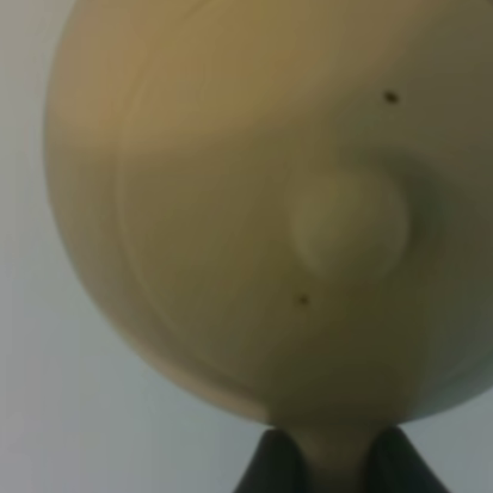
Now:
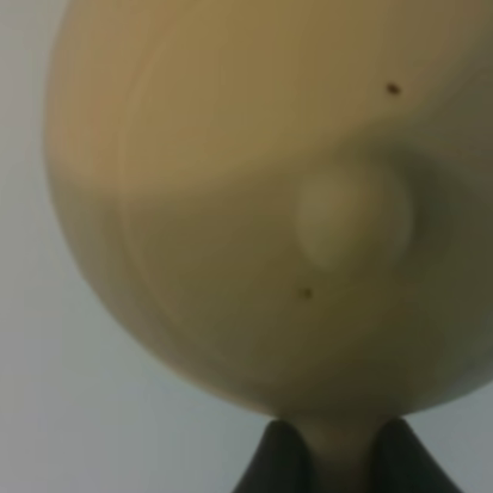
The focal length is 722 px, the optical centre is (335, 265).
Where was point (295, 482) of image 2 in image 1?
on the gripper
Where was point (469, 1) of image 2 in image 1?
out of view
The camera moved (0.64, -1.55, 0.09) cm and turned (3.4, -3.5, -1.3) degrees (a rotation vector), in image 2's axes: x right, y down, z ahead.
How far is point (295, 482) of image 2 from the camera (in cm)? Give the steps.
Match in image 1: it moves with the camera, so can't triangulate
Estimated depth ≈ 9.8 cm
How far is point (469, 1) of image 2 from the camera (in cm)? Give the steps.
Match in image 1: out of view, so can't triangulate
Estimated depth ≈ 8.5 cm
